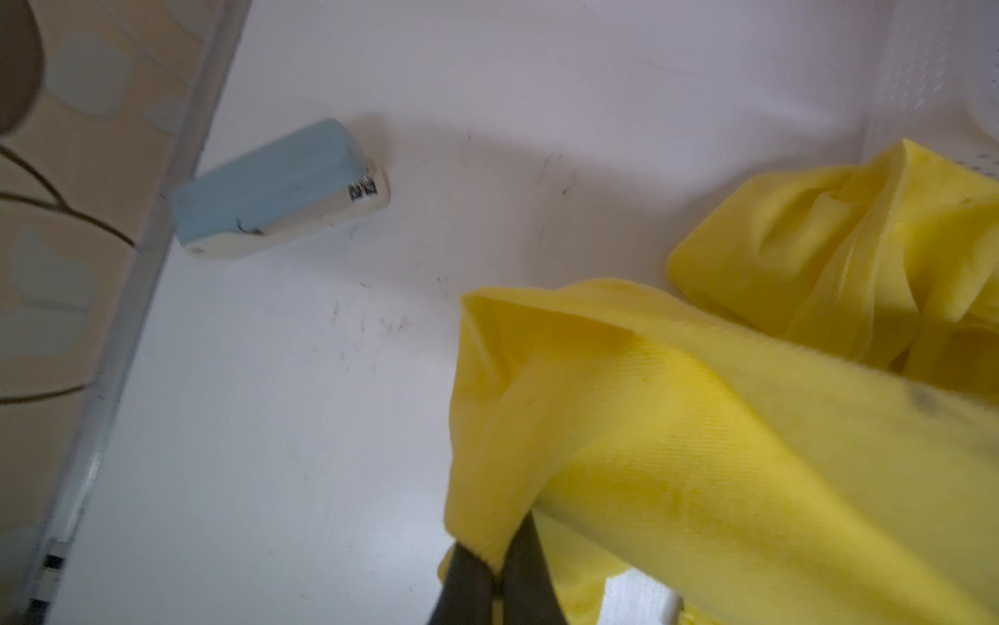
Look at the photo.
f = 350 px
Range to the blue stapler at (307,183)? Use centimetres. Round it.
I'd estimate 24 cm.
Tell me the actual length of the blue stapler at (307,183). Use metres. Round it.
I'd put the blue stapler at (307,183) at 0.14 m.
